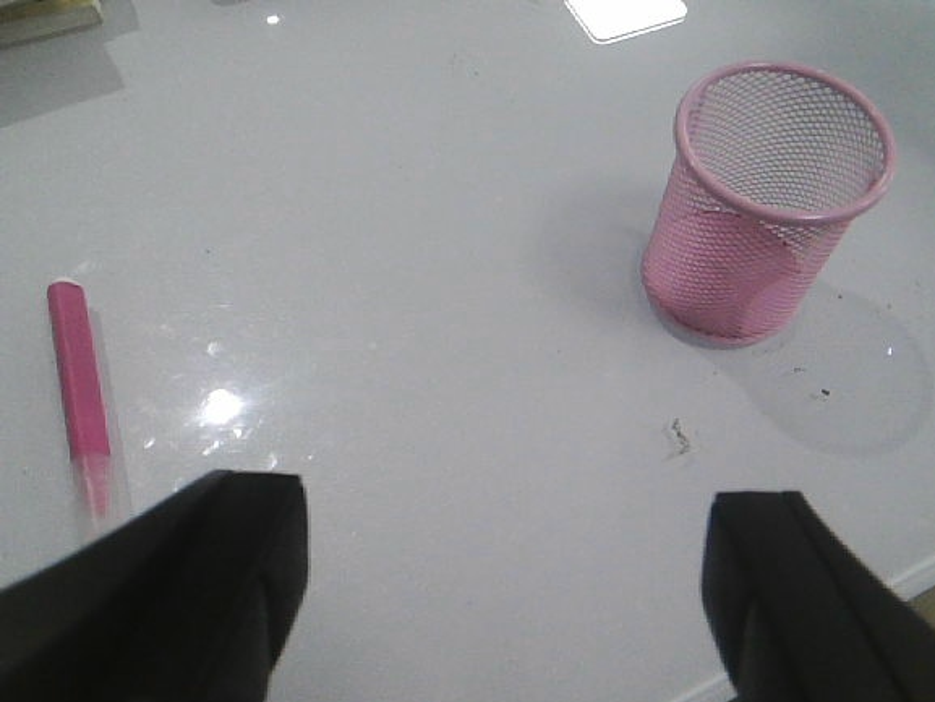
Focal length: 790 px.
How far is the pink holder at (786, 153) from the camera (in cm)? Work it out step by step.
Physical size ≈ 12.4 cm
Edge pixels: (661, 309), (834, 78)
Apparent size = √((834 − 661)² + (309 − 78)²) = 289 px
Depth = focal length × physical size ÷ apparent size = 790 × 12.4 ÷ 289 = 33.9 cm
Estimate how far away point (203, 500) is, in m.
0.10
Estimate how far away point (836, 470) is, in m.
0.36
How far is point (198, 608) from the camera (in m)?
0.08
